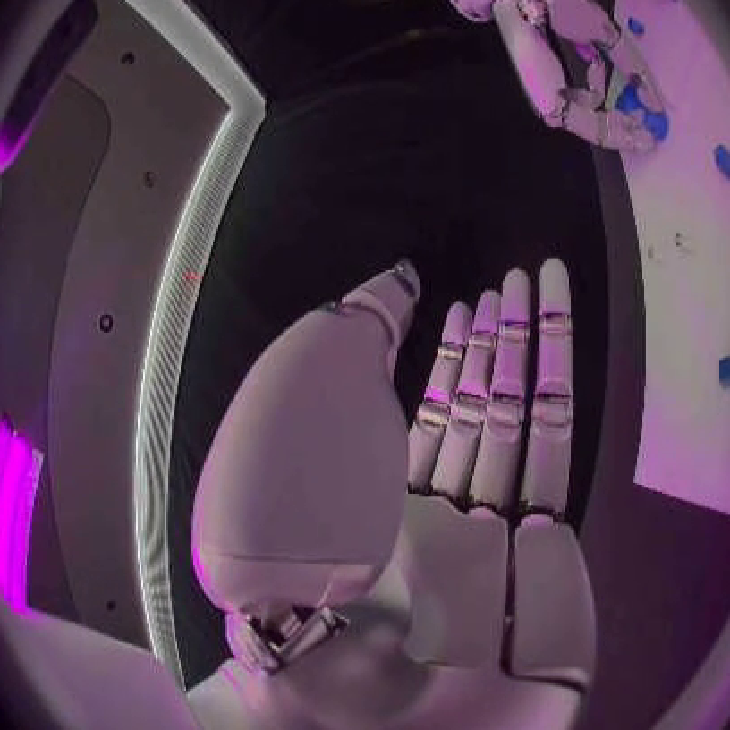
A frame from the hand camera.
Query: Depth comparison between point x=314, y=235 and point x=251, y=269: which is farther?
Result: point x=251, y=269
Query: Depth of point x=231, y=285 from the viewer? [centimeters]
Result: 86.9 cm
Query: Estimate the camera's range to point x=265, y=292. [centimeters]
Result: 75.8 cm
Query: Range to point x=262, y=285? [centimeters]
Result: 77.4 cm
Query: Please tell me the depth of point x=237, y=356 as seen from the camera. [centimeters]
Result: 78.3 cm
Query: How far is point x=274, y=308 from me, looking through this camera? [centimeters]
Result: 72.6 cm
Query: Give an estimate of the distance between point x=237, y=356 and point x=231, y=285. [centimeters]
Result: 26.0 cm
